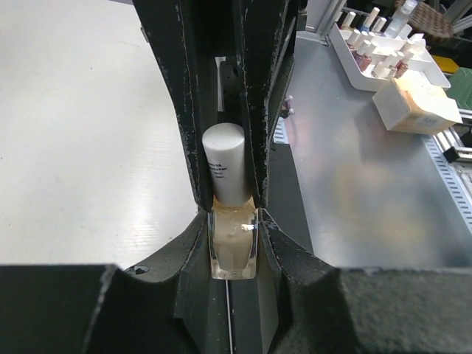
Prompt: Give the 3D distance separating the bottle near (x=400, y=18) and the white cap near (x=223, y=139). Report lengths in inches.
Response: roughly 34.1 in

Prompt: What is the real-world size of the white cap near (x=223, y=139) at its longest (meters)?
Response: roughly 0.033 m

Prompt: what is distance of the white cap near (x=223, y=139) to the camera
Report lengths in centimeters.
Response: roughly 9.7 cm

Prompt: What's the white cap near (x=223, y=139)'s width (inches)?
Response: roughly 0.5 in

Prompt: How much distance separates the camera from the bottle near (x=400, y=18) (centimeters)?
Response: roughly 73.5 cm

